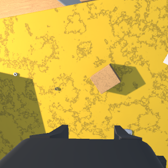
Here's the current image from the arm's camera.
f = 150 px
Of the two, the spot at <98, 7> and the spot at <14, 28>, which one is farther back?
the spot at <14, 28>
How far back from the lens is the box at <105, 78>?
0.390 m
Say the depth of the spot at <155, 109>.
0.414 m
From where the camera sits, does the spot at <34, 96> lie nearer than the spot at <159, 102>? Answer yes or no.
no
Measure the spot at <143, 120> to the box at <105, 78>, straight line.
0.176 m
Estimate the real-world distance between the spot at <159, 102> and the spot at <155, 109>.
0.024 m
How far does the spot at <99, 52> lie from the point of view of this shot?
0.416 m
